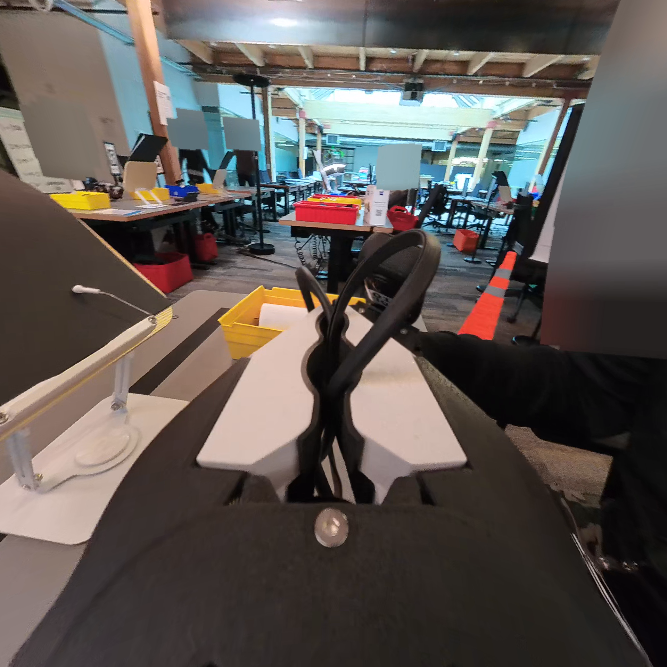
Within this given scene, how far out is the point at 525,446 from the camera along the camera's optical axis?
133.0cm

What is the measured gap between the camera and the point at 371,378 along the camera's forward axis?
0.086 meters

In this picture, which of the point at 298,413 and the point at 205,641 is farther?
the point at 298,413

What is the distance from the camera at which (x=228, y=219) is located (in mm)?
4123

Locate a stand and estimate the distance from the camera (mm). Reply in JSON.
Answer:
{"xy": [83, 367], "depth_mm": 306}

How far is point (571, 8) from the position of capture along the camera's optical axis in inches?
118.01

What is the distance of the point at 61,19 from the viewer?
4.476 meters

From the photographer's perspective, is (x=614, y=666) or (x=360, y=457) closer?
(x=614, y=666)

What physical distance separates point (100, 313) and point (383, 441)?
0.440 m

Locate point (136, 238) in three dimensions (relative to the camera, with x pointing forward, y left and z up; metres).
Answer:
(2.632, 1.851, 0.894)

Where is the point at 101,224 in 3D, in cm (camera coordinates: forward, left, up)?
(209.5, 173.9, 81.3)

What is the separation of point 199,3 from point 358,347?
5.270 m

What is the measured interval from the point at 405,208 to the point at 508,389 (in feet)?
9.169

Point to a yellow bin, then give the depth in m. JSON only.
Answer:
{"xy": [249, 328], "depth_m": 0.559}

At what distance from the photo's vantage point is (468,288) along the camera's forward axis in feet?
10.563

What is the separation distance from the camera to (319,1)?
10.357ft

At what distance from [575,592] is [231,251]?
14.274ft

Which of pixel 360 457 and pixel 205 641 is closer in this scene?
pixel 205 641

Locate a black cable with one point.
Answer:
(408, 288)

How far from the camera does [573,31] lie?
10.157 feet
